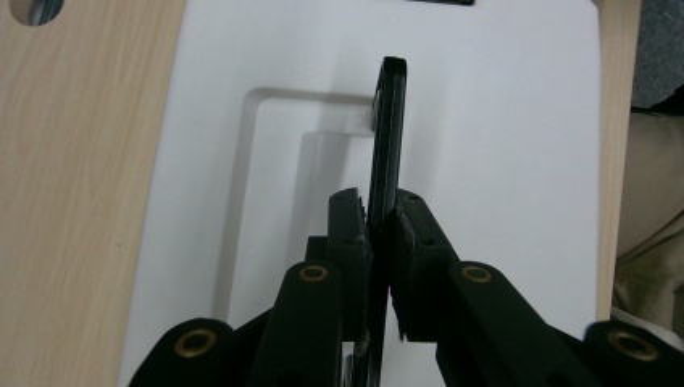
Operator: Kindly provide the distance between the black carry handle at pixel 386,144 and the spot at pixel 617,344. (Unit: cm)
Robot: approx 7.2 centimeters
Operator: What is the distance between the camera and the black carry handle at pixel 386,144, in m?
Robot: Maybe 0.108 meters.
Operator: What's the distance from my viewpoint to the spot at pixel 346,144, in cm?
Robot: Depth: 28.4 centimeters.
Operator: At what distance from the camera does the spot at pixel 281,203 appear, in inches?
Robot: That's 11.0 inches.
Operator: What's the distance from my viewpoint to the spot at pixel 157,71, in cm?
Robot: Roughly 30.1 centimeters.
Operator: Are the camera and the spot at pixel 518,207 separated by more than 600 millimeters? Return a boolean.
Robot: false
